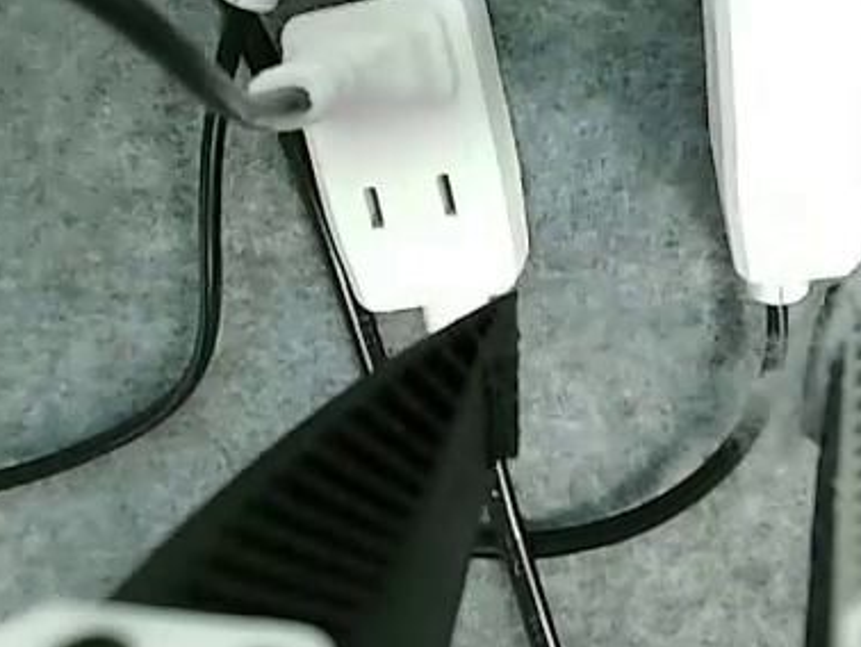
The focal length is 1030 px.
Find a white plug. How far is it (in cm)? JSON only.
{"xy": [411, 137], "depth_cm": 15.5}
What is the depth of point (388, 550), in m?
0.090
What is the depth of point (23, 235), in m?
0.188
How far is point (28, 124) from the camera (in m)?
0.183
